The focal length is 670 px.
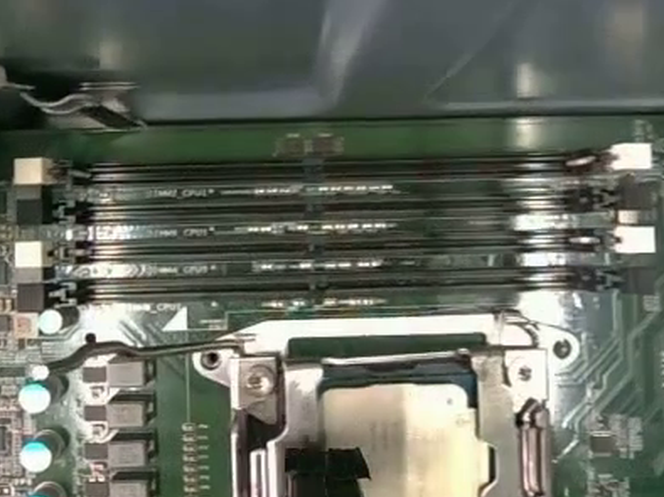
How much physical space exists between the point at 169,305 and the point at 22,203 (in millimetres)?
46

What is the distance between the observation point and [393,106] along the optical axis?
6.77 inches

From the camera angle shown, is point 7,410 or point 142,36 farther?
point 7,410

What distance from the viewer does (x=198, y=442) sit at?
179 millimetres

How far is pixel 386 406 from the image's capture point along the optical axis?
17.5 cm

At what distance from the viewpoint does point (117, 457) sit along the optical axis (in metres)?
0.171

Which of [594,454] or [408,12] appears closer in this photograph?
[408,12]

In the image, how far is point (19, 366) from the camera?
0.575 feet

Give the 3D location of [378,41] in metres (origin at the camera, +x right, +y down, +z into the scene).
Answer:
(0.008, -0.037, 0.119)

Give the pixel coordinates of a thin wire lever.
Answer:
[150,347]

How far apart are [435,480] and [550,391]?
4.0 cm

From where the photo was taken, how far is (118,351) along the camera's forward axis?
0.176 metres

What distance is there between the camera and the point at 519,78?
0.150 metres

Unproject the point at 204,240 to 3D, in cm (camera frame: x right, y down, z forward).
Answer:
(-3.4, -0.2, 17.8)

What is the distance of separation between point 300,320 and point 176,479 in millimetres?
54

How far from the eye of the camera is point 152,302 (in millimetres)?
177

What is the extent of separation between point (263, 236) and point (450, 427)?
0.070m
